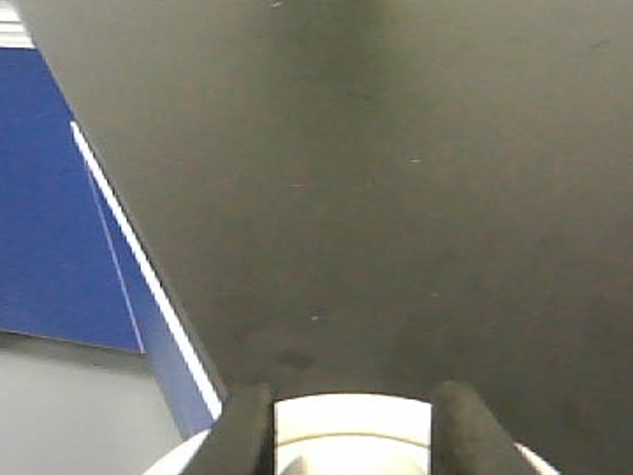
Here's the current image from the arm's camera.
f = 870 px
Question: Quick one: the spot at 157,48 nearer the lens than the spot at 551,259?
Answer: No

Question: What's the camera's distance to the spot at 359,287? Answer in metres.
Answer: 0.51 m

Question: Given the spot at 95,421 and the spot at 503,285, return the one farther from the camera.
Answer: The spot at 95,421

Question: depth from camera for the spot at 138,224
Answer in metres.
Answer: 0.62 m

Question: what is distance of the spot at 113,194 to the camera
Answer in metres.
Answer: 0.66 m

